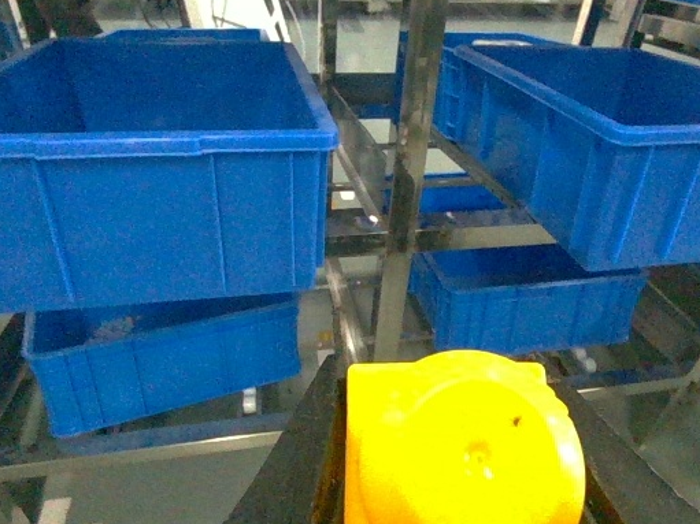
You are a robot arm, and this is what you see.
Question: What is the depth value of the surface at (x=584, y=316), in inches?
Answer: 42.8 inches

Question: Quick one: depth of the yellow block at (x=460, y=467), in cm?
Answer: 6.4 centimeters

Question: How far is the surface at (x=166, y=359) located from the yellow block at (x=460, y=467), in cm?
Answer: 92.1 centimeters

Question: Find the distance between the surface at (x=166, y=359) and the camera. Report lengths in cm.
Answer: 92.1 centimeters

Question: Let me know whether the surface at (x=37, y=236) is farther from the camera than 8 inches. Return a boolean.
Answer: true

